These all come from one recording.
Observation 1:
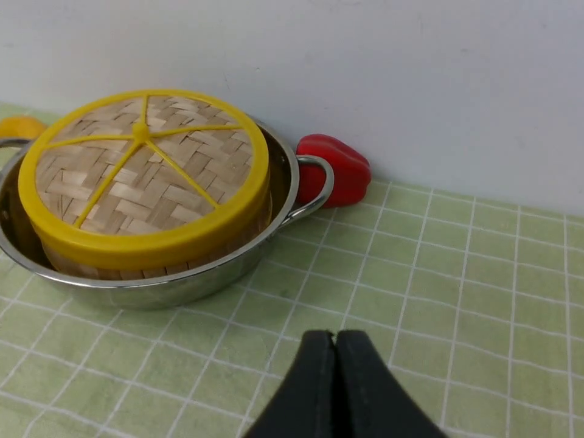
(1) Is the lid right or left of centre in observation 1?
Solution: left
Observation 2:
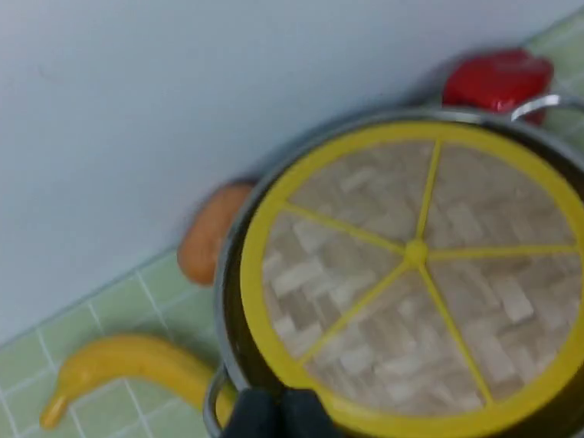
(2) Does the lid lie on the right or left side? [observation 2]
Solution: right
